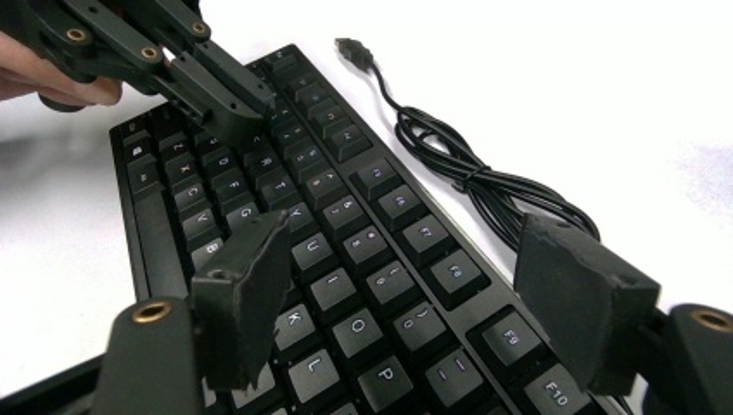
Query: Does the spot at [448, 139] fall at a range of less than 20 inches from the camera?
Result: Yes
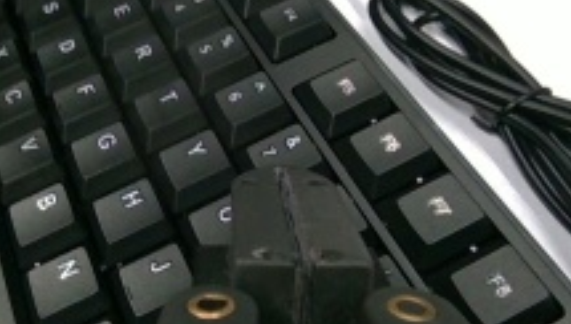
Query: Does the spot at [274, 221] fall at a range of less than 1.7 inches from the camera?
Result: No
